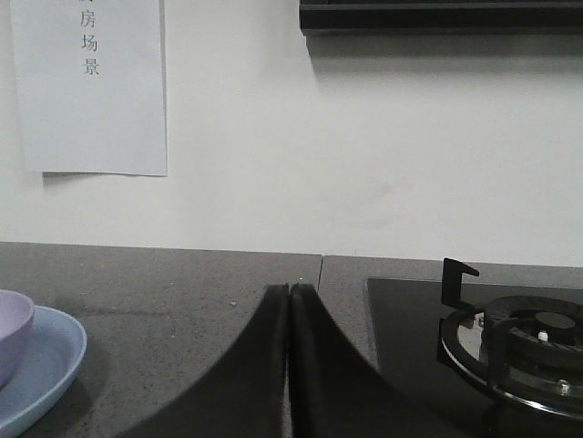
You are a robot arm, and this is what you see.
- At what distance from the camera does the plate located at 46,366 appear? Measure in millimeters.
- About 365 mm from the camera.
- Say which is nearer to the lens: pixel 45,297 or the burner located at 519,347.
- Closer: the burner located at 519,347
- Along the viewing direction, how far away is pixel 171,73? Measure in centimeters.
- 65.5 cm.
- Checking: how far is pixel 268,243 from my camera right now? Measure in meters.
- Approximately 0.693 m.
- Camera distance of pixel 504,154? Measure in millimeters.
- Roughly 630 mm from the viewpoint.
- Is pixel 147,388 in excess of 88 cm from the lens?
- No.
